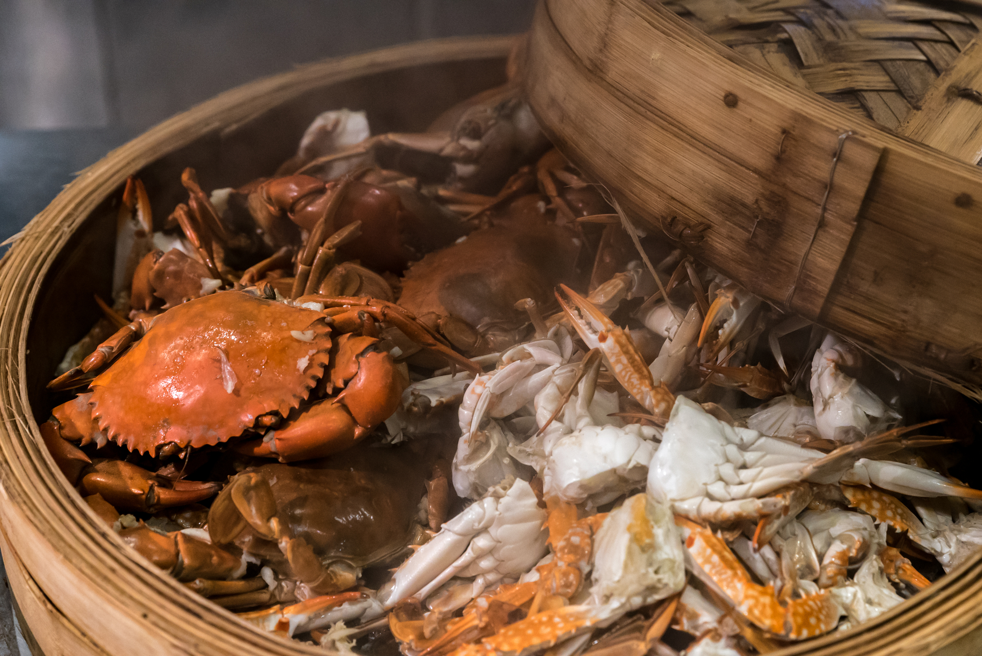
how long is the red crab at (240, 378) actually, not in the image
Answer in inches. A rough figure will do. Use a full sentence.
The overall length of the red crab at (240, 378) works out to 8 in.
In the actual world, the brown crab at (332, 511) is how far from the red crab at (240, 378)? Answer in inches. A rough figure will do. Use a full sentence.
From the brown crab at (332, 511) to the red crab at (240, 378) it is 3 in.
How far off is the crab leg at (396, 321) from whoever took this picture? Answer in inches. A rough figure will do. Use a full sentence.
From the viewpoint of this photo, the crab leg at (396, 321) is 17 in away.
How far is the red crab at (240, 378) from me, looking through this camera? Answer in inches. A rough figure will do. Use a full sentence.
Measured from the camera, the red crab at (240, 378) is 16 in away.
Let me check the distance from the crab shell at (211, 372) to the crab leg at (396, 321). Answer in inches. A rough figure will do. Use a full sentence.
The 3D distance between the crab shell at (211, 372) and the crab leg at (396, 321) comes to 4 in.
